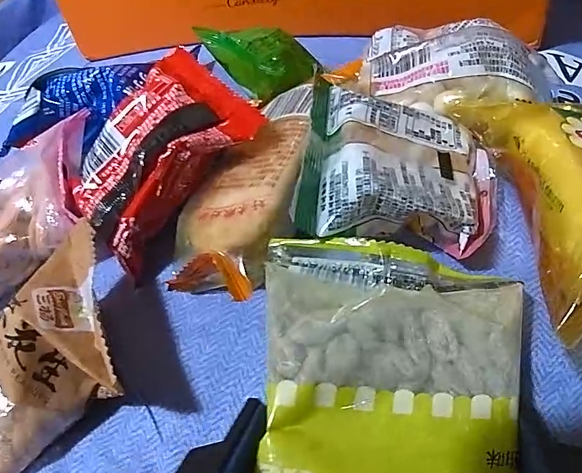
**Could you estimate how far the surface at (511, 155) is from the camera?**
The camera is 5.4 inches from the surface at (511, 155).

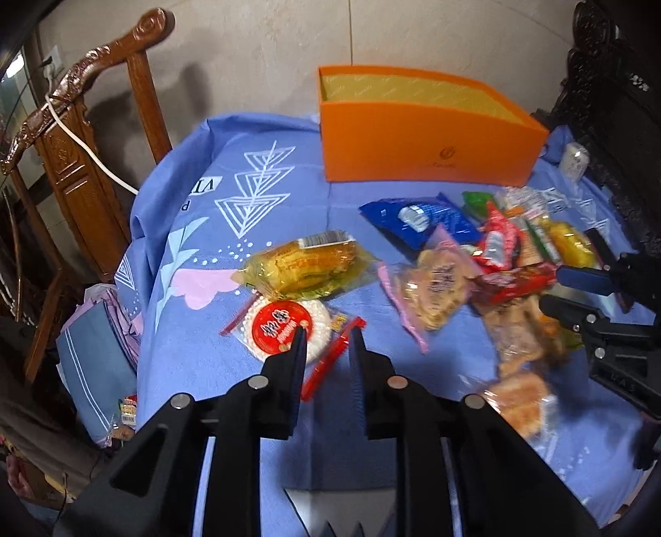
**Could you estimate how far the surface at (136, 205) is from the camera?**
The camera is 11.7 inches from the surface at (136, 205).

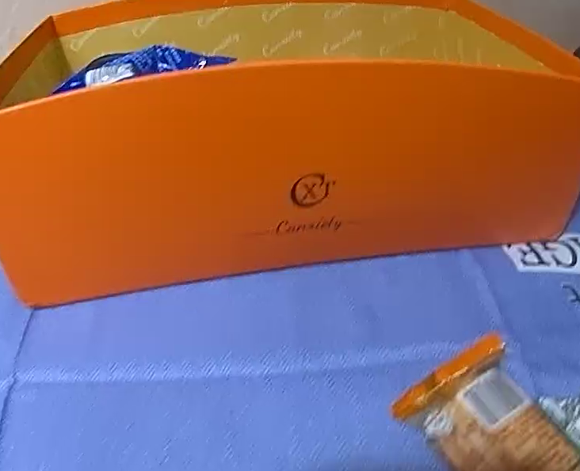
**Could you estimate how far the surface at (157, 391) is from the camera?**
The camera is 8.0 inches from the surface at (157, 391).

